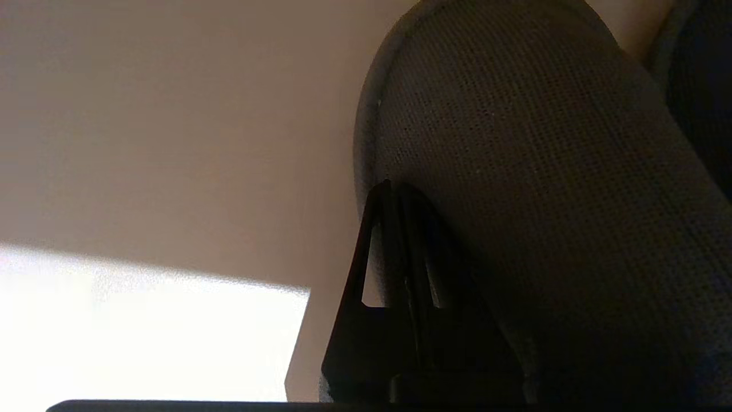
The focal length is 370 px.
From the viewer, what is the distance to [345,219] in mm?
140

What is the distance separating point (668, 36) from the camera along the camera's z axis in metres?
0.156

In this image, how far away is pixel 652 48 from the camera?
0.160 metres
